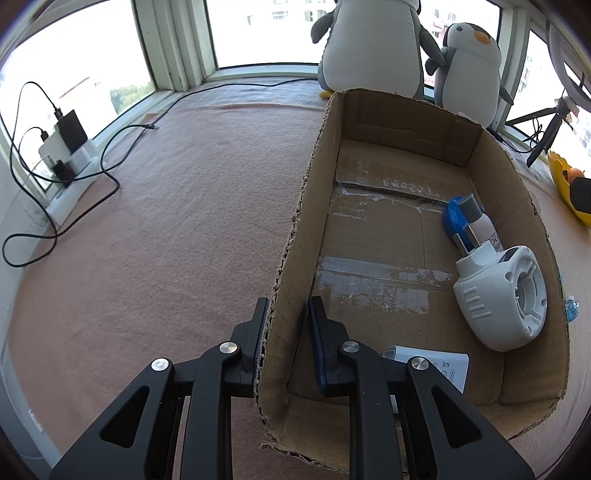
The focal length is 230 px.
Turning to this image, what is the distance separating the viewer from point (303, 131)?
0.245 m

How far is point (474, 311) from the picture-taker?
0.307 ft

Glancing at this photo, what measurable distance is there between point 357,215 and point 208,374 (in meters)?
0.145

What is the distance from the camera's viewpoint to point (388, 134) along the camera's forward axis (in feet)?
0.681

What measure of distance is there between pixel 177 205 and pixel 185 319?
11.0 cm

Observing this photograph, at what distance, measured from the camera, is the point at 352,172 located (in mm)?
189

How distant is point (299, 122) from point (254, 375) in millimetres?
278

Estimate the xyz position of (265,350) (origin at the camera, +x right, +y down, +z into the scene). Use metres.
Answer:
(-0.008, 0.032, 0.065)

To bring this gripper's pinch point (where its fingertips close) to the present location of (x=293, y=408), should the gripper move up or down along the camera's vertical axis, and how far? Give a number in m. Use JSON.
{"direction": "down", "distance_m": 0.051}

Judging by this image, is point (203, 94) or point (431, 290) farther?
point (203, 94)

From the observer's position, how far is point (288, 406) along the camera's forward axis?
0.098 metres

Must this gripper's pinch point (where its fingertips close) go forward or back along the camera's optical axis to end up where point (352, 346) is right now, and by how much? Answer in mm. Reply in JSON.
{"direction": "back", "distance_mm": 53}

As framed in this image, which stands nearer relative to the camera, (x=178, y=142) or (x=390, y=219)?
(x=390, y=219)

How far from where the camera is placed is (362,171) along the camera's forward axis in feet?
0.624

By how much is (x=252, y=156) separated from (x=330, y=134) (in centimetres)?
9.7

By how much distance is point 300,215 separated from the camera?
0.317 feet

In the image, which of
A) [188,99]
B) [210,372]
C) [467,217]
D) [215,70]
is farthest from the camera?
[215,70]

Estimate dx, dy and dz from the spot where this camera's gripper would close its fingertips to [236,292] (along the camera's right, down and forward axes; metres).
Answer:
(-0.035, -0.005, 0.013)

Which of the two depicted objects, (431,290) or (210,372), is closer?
(210,372)

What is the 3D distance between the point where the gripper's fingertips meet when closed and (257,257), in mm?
44

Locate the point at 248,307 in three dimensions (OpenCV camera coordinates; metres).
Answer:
(-0.027, 0.038, 0.137)

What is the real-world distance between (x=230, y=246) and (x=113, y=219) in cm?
15.1

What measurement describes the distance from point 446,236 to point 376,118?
0.139m

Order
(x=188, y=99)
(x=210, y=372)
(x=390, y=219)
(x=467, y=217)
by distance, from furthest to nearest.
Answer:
1. (x=188, y=99)
2. (x=390, y=219)
3. (x=467, y=217)
4. (x=210, y=372)

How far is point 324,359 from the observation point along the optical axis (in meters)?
0.076

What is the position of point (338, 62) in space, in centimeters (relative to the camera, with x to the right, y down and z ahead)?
(7.2, -27.9, 25.9)

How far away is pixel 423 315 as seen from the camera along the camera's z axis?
12.1 centimetres
